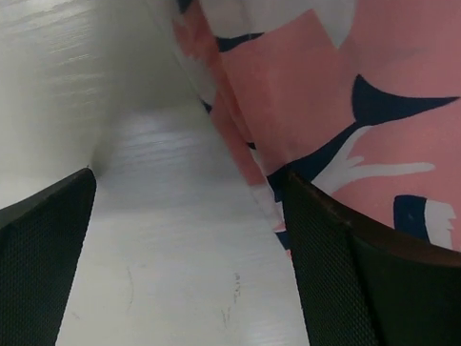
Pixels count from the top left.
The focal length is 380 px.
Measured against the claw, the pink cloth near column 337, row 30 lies right.
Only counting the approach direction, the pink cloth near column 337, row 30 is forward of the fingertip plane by 1.7 centimeters.
